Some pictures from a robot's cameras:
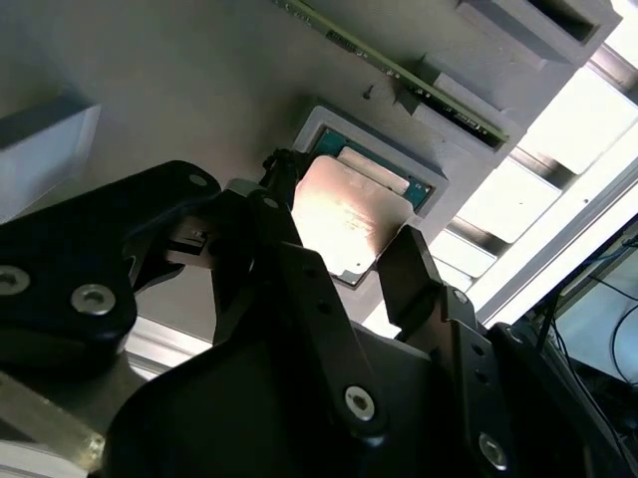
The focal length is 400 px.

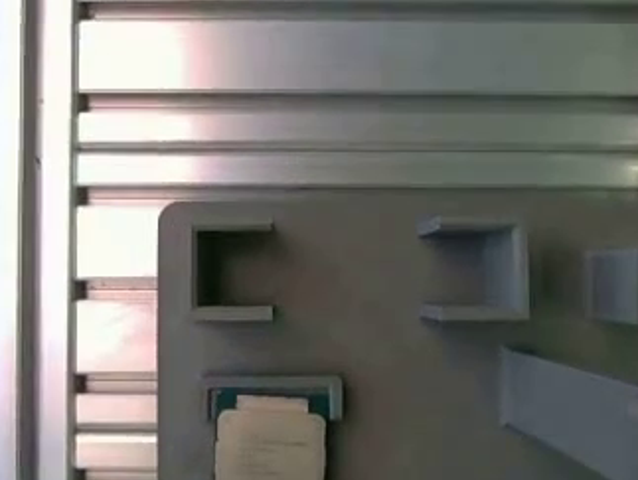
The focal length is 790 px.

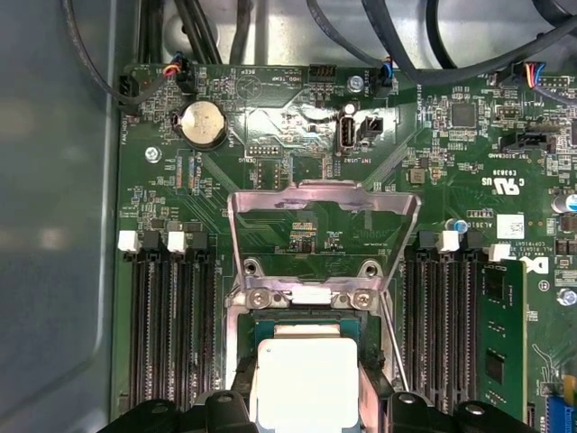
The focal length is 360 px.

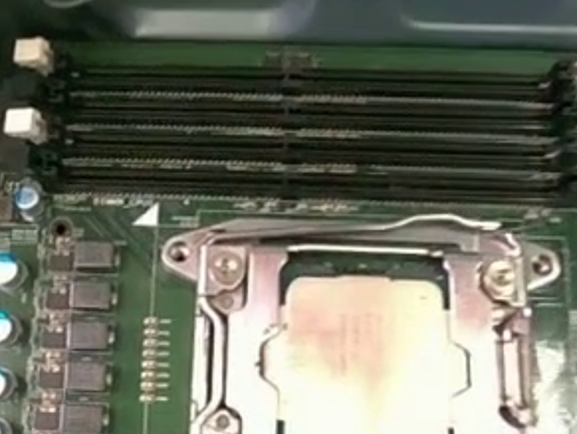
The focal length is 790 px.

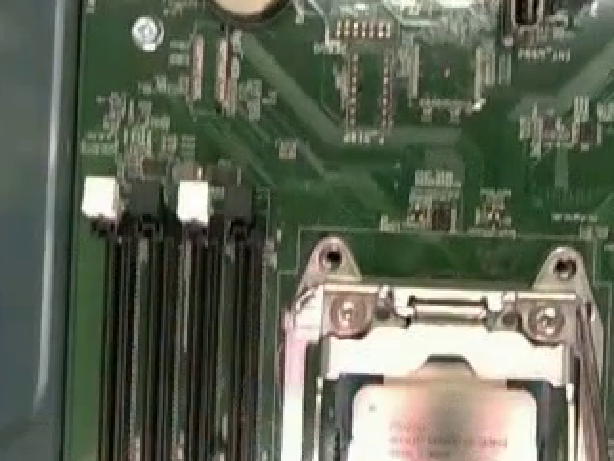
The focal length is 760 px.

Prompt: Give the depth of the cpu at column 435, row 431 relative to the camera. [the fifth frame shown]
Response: The estimated depth of the cpu at column 435, row 431 from the camera is 17.4 cm.

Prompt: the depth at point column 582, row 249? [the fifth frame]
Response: The distance between the lens and point column 582, row 249 is 17.7 cm.

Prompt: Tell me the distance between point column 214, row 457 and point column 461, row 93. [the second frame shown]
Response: A straight line from point column 214, row 457 to point column 461, row 93 would be 18.4 cm long.

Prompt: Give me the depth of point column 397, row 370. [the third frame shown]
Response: The distance between the camera and point column 397, row 370 comes out to 16.2 cm.

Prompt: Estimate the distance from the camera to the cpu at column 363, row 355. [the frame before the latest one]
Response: The cpu at column 363, row 355 lies at roughly 19.7 cm from the camera.

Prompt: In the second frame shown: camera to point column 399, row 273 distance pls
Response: Measured from the camera, point column 399, row 273 is 32.8 cm away.

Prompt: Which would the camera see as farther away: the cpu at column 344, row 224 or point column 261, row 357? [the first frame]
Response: Between the cpu at column 344, row 224 and point column 261, row 357, the object deeper in the scene is the cpu at column 344, row 224.

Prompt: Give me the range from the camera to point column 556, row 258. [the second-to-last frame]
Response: The distance between the camera and point column 556, row 258 comes out to 21.6 cm.

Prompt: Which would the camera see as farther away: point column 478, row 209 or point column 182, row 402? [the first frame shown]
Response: Given point column 478, row 209 and point column 182, row 402, the farther one from the lens is point column 478, row 209.

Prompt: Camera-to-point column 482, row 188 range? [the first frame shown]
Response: Along the camera's viewing axis, point column 482, row 188 is 16.6 cm out.

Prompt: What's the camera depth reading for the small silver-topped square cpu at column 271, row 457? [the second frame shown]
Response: Along the camera's viewing axis, the small silver-topped square cpu at column 271, row 457 is 30.5 cm out.

